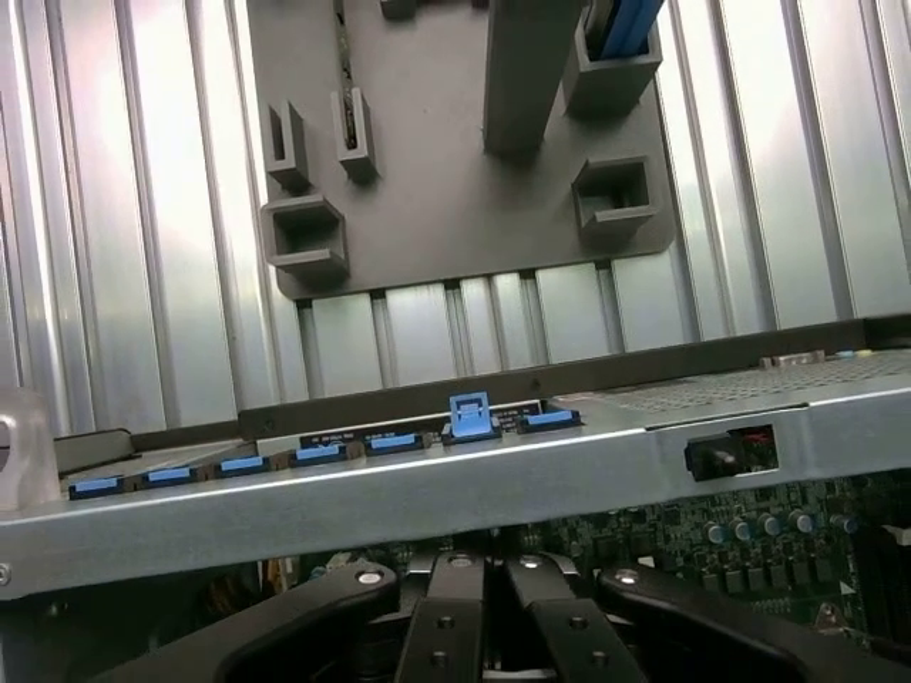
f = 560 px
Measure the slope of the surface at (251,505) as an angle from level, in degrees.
1 degree
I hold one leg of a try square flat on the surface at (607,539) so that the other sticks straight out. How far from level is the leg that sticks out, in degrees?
87 degrees
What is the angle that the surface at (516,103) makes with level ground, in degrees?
86 degrees
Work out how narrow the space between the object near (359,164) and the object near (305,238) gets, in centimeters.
2 centimetres
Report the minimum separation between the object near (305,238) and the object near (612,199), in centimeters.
11 centimetres
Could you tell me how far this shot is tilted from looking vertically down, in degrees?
5 degrees
